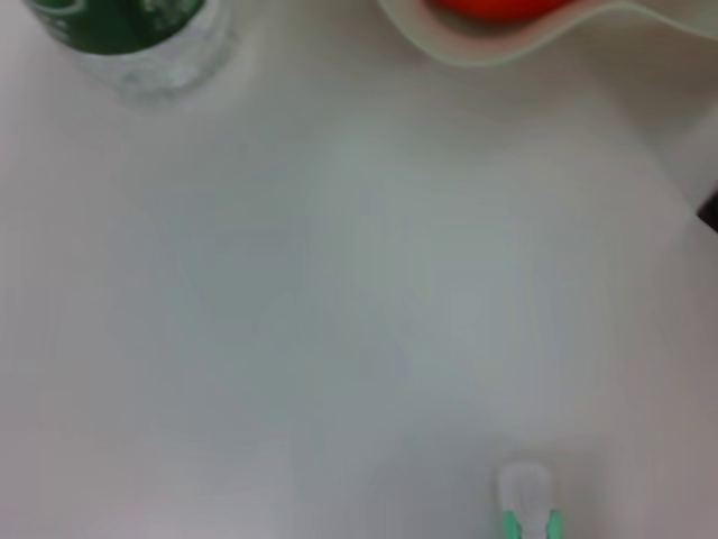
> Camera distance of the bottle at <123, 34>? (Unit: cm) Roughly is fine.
20 centimeters
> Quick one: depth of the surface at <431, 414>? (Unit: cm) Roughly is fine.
20 centimeters
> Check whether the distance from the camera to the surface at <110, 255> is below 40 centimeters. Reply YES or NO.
YES
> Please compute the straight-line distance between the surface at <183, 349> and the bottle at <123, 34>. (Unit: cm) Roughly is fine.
9 centimeters
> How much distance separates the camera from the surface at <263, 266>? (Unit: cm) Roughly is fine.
22 centimeters
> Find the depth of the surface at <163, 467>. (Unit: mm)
202 millimeters
